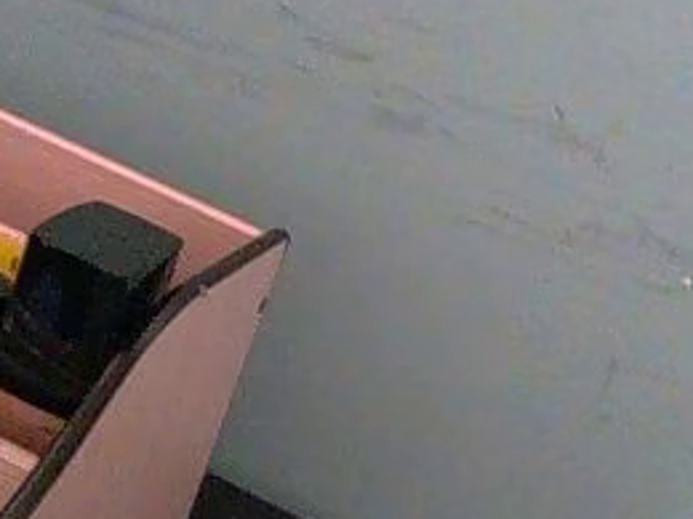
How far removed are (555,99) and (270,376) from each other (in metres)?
0.159

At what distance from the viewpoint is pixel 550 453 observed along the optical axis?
0.413 meters

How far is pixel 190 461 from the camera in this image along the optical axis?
0.324 meters

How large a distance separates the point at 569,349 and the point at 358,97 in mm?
124

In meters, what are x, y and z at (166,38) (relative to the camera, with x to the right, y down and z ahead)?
(-0.069, -0.084, 0.416)

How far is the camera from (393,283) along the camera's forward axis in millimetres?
415

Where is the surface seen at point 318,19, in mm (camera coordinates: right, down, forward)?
(-10, -87, 399)

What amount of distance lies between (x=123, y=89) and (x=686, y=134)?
0.702 ft

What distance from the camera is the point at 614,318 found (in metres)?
0.394

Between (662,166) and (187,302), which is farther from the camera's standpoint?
(662,166)

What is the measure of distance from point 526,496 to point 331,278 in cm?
11.9

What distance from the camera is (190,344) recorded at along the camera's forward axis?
271 mm

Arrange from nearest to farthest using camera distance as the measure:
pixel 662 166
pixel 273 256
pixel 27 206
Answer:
pixel 273 256, pixel 27 206, pixel 662 166

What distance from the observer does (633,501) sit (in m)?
0.408

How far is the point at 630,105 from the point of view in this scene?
0.377m

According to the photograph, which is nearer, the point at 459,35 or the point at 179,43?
the point at 459,35

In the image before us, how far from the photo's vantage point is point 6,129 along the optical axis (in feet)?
1.093

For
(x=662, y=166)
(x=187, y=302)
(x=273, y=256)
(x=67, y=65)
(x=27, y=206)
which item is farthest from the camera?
(x=67, y=65)

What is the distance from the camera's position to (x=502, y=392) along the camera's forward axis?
0.412 meters

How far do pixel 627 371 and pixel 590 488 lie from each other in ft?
0.169

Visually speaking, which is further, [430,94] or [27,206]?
[430,94]

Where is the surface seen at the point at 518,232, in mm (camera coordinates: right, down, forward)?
(64, -9, 397)

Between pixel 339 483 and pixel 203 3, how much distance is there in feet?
0.656
